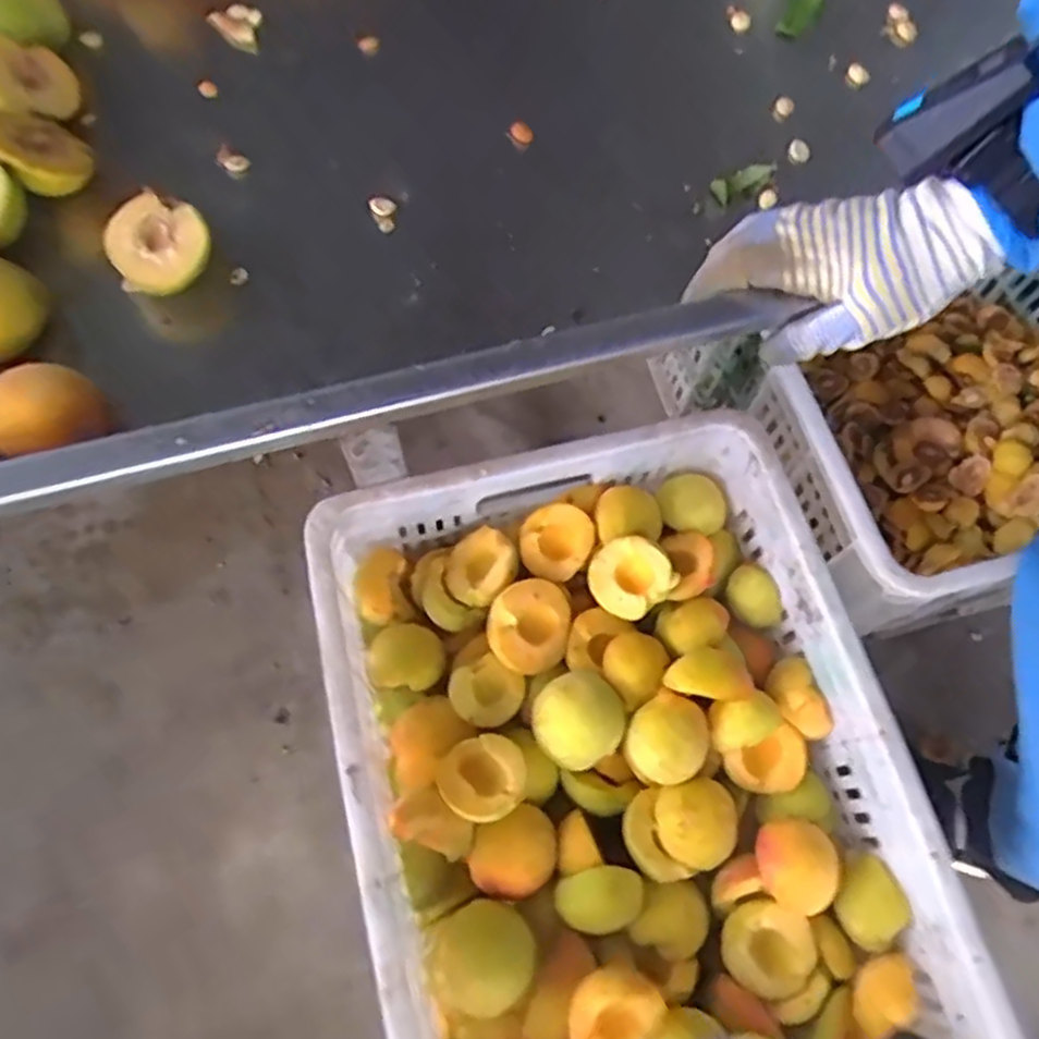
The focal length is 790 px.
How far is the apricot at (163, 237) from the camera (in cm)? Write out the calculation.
Opposite edges: (102, 243), (211, 243)
True size ≈ 6.6 cm
Apparent size = 211 - 102 = 109 px
Distance = focal length * true size / apparent size = 790 * 6.6 / 109 = 47.8 cm
